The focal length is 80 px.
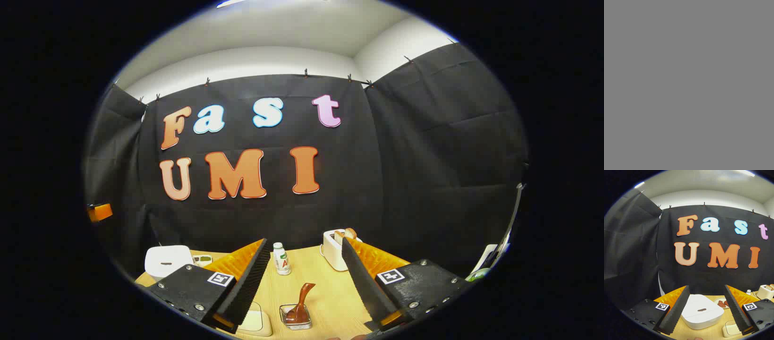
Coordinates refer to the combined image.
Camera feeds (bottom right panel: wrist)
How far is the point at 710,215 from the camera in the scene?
85.2 cm

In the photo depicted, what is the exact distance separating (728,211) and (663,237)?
1.001 meters

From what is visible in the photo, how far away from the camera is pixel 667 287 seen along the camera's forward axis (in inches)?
39.15

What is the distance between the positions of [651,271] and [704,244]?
796mm

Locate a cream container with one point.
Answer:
(731,329)

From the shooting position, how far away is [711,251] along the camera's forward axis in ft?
2.707

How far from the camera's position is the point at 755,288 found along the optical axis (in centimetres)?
62.7

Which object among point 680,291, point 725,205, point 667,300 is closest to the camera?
point 667,300

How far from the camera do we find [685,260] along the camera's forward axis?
91.1cm

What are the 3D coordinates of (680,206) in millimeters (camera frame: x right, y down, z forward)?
(-198, -881, 981)

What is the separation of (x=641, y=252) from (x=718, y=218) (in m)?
1.065

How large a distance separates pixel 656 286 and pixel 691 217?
119.8cm

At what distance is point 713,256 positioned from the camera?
810 millimetres

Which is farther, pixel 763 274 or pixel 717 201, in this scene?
pixel 717 201

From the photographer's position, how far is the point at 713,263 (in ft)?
2.646

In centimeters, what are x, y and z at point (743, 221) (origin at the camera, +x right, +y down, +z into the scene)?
(68.9, -53.1, 71.4)

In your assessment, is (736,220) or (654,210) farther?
(654,210)

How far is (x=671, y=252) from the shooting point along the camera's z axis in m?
0.990
